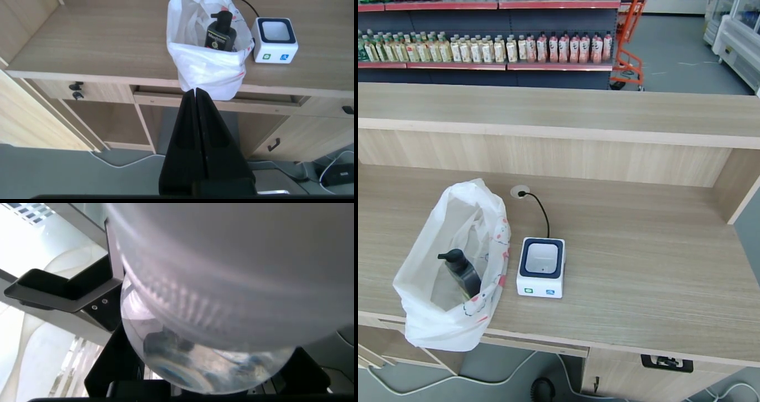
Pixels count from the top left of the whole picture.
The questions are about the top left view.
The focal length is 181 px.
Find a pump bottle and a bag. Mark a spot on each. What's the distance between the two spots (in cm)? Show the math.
Pump bottle: pixel (219, 33), depth ≈ 37.7 cm
Bag: pixel (205, 72), depth ≈ 35.7 cm
Difference across the image ≈ 9.2 cm
Depth difference = 37.7 − 35.7 = 2.0 cm
Distance = √(difference across the image² + depth difference²) = √(9.2² + 2.0²) = 9.4 cm
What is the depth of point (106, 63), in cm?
46.5
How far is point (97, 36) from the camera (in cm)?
52.5
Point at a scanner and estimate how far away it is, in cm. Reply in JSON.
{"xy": [275, 40], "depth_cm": 42.7}
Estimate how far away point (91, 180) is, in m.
0.96
